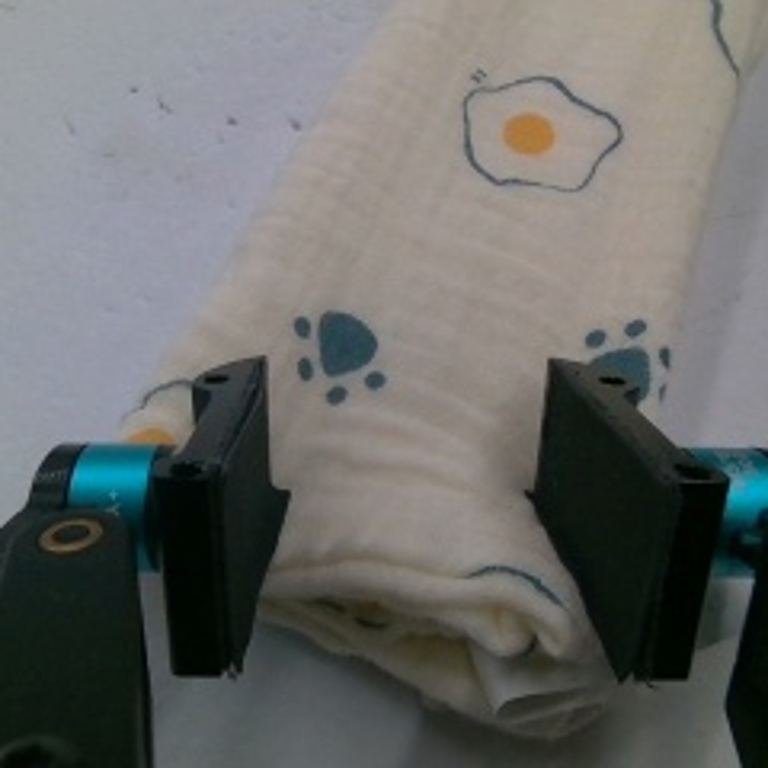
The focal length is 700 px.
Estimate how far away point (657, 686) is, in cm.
9.5
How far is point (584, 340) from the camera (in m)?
0.111
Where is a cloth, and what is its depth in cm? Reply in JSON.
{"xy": [468, 244], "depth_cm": 12.3}
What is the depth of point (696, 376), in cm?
12.2
